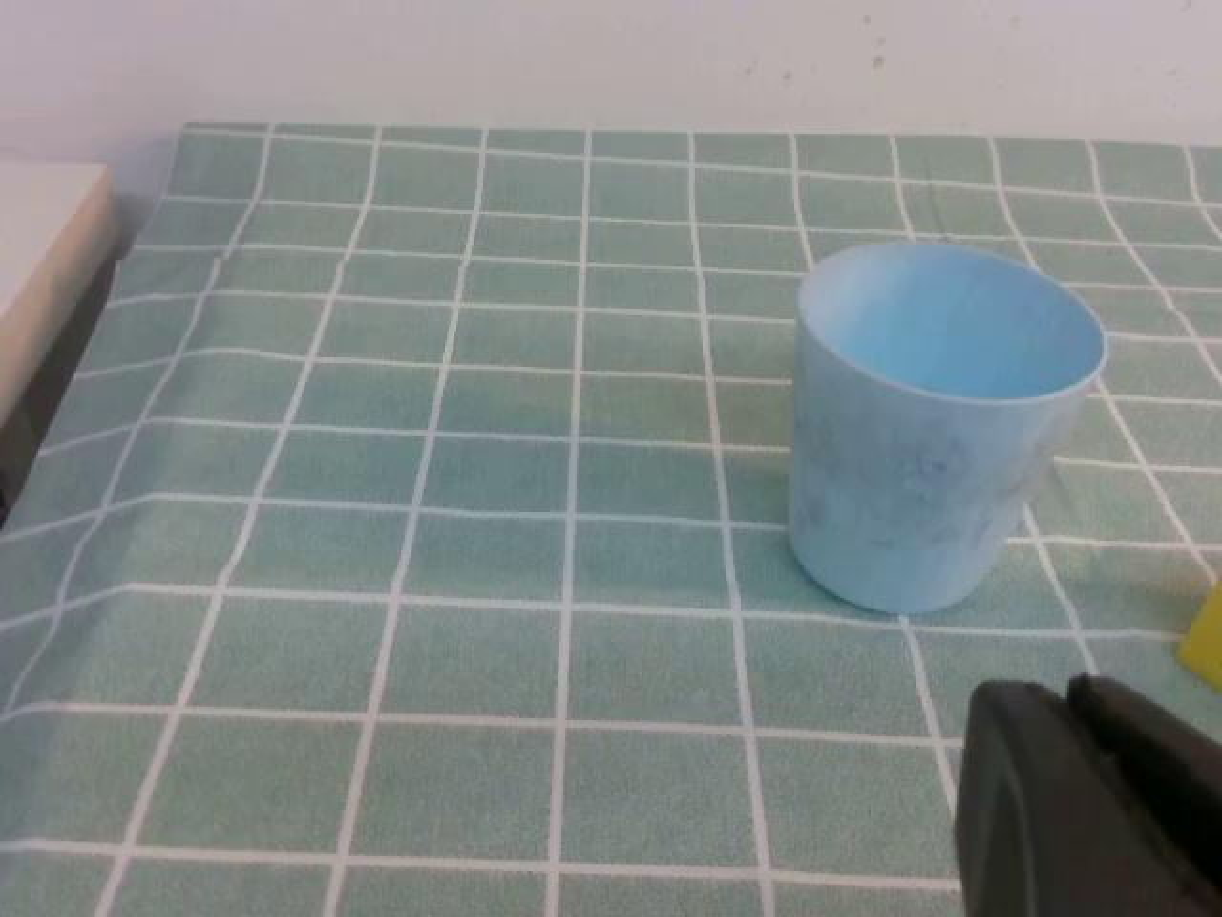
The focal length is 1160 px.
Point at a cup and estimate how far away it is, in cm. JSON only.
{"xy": [940, 449], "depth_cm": 29.6}
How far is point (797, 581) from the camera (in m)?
0.35
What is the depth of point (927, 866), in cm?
27.7
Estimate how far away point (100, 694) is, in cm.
29.8
